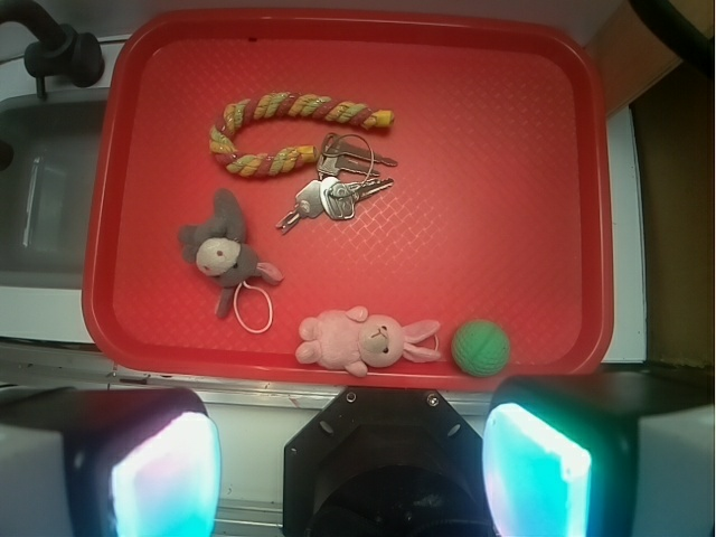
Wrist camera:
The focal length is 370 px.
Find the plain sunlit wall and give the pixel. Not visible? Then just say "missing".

missing

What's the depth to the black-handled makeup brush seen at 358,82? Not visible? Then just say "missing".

missing

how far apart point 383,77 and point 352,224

Just about 13.0 cm.

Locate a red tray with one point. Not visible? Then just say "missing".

503,168

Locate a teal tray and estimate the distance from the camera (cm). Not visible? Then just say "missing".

missing

